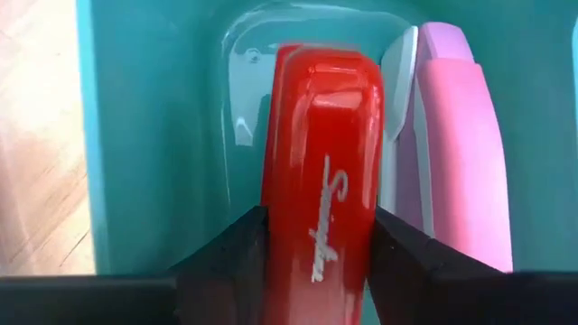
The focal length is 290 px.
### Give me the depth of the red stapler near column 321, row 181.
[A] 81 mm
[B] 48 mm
A

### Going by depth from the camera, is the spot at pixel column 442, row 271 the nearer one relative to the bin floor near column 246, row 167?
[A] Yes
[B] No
A

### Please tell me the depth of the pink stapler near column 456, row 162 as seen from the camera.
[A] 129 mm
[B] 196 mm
A

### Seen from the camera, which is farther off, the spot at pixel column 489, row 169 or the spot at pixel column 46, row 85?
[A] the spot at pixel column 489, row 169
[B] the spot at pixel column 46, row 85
B

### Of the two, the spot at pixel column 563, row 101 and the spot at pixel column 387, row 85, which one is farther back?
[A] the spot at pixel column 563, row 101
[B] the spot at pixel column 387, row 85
B

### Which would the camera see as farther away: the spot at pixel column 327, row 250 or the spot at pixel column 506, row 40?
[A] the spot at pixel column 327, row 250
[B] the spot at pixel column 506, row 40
B

